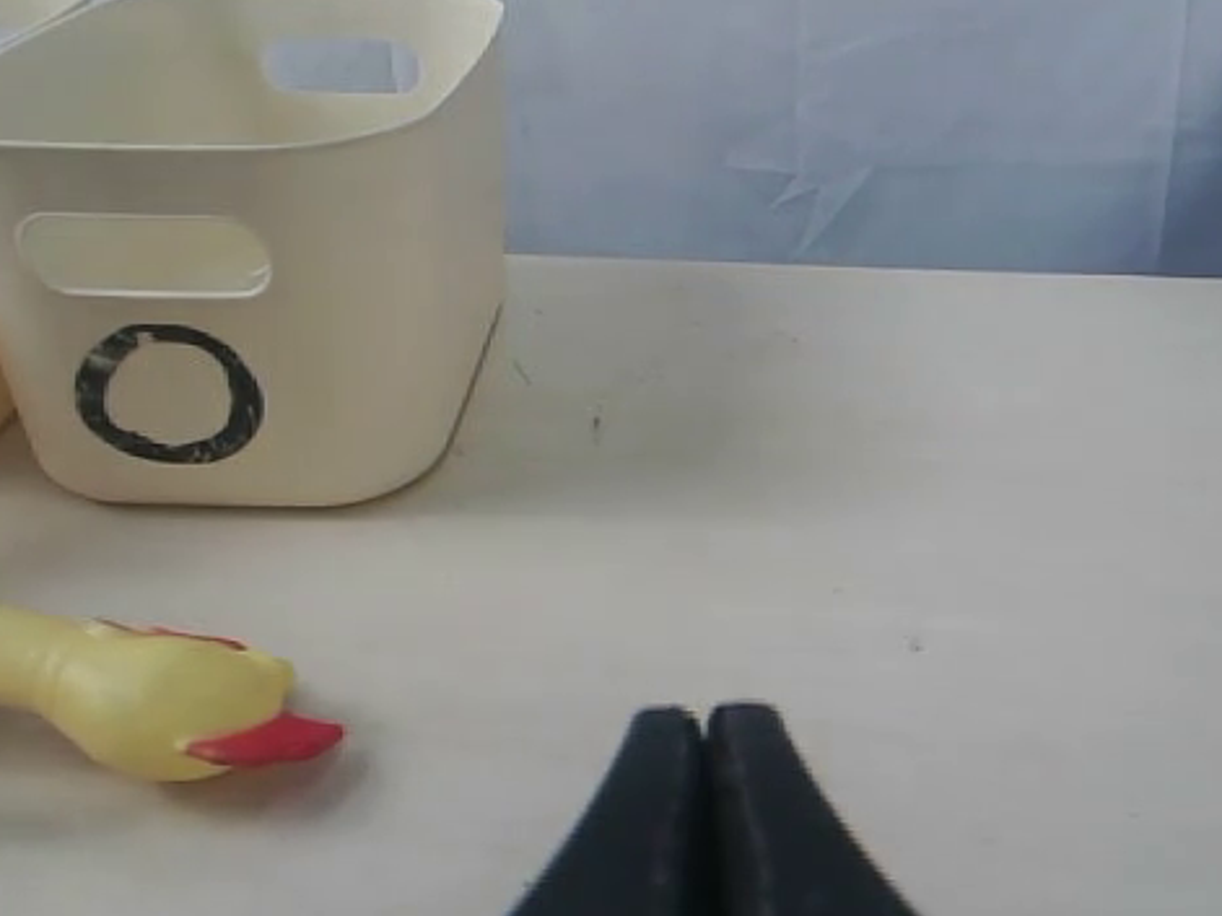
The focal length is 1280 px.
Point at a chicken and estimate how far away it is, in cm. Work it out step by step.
Location: (156, 704)
Opposite edges: (93, 757), (116, 627)
Apparent size = sqrt((116 - 93)^2 + (757 - 627)^2) = 132 px
True size ≈ 3.7 cm
Distance = focal length * true size / apparent size = 1280 * 3.7 / 132 = 35.9 cm
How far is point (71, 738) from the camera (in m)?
0.356
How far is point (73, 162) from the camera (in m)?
0.399
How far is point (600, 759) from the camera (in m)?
0.380
